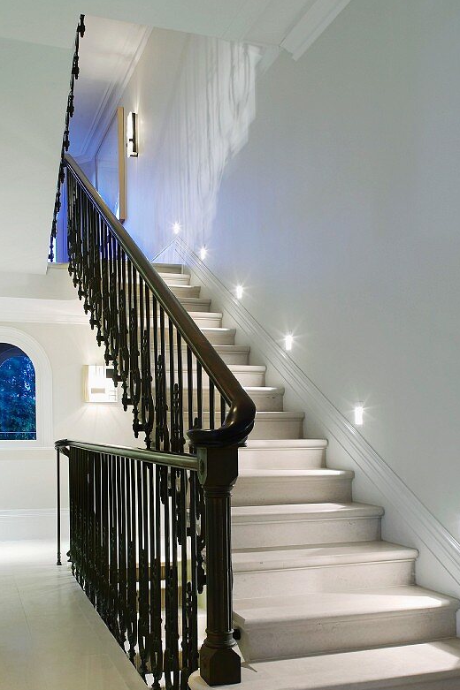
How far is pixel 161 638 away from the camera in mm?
2769

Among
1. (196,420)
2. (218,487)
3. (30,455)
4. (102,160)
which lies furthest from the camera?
(102,160)

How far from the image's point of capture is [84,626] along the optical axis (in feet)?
12.6

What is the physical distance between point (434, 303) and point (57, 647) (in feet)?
8.17

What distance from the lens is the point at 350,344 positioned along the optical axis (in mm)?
3941

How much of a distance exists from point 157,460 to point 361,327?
5.02 ft

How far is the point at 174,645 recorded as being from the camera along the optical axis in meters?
2.65

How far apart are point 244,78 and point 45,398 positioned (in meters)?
3.95

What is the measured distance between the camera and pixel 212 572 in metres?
2.37

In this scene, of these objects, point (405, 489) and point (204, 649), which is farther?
point (405, 489)

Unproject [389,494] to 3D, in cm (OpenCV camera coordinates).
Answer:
(79, 74, 351)

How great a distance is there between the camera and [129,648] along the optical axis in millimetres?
3242

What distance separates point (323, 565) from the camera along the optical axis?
10.1 feet

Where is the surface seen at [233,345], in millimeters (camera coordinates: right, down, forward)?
(29, 3, 5473)

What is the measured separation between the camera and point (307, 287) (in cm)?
449

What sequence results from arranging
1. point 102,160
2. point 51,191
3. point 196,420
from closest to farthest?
point 196,420 < point 51,191 < point 102,160

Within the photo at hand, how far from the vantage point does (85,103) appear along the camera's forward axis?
33.3ft

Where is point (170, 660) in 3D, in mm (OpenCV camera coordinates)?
(-227, 1205, 2647)

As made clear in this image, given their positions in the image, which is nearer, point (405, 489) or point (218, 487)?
point (218, 487)

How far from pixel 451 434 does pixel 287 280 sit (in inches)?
76.2

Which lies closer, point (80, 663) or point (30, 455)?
point (80, 663)

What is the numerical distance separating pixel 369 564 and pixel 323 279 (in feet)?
5.85

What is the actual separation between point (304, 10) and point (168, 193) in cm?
327
